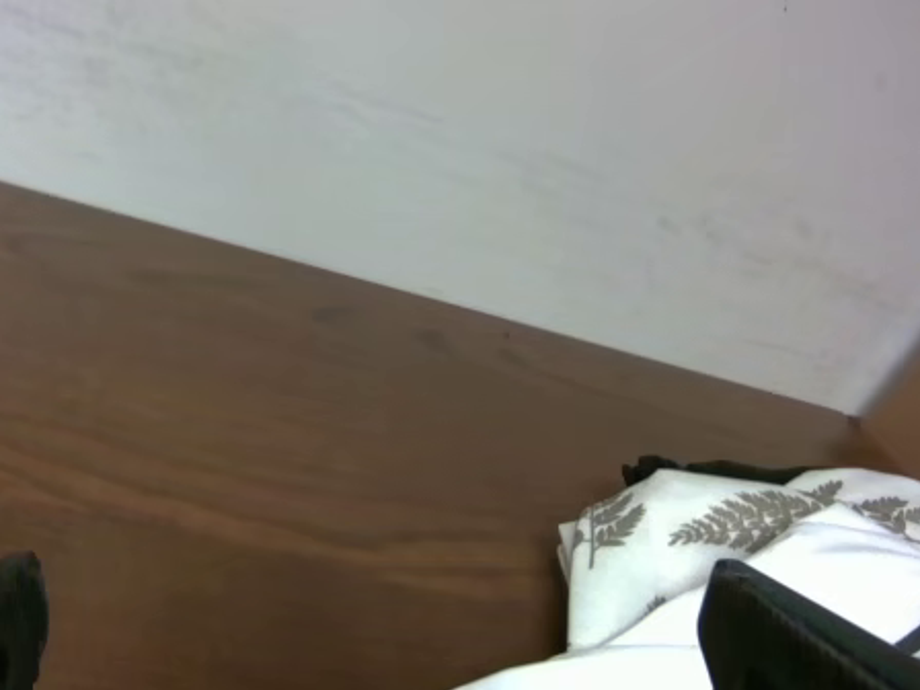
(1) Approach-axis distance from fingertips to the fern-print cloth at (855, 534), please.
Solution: 15.2 cm.
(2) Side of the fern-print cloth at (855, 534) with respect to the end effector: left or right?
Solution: Right.
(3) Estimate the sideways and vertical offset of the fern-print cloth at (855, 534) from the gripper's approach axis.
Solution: 20.1 cm to the right, 10.8 cm down.
